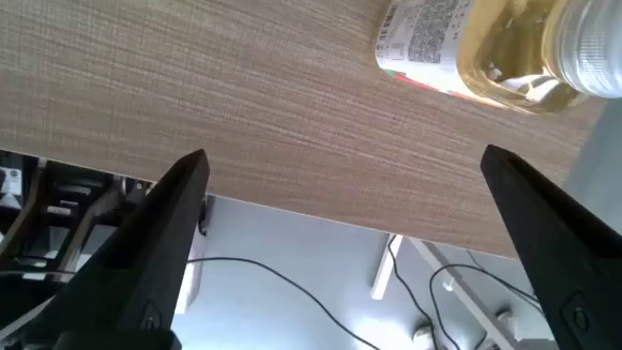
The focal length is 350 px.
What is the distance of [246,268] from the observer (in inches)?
45.97

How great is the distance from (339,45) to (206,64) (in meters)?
0.096

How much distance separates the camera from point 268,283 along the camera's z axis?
1.200 metres

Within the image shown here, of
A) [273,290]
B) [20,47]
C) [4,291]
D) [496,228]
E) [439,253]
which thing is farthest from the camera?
[273,290]

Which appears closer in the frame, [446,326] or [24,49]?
[24,49]

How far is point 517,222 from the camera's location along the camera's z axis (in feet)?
0.343

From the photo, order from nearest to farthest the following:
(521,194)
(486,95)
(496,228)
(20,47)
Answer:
(521,194) < (486,95) < (20,47) < (496,228)

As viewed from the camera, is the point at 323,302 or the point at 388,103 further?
the point at 323,302

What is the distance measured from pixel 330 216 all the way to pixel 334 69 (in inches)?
4.82

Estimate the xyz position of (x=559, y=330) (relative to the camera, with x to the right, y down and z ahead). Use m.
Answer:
(0.061, 0.038, 0.084)

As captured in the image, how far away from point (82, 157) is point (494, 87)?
0.868ft

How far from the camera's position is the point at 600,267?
0.232 ft

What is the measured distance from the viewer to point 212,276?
115.9 cm

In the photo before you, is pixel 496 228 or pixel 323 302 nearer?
pixel 496 228

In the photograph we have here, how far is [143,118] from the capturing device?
0.827 ft

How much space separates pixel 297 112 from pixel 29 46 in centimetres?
17.8

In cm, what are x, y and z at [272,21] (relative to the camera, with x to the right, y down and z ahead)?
(-2.6, -10.6, 24.4)

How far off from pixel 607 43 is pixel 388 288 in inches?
50.36

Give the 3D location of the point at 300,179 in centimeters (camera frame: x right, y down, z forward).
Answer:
(-0.8, 0.4, 28.7)

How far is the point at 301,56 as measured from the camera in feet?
0.835

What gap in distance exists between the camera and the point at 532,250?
96 mm

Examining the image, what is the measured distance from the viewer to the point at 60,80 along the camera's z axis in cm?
23.6

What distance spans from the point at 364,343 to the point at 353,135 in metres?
1.282
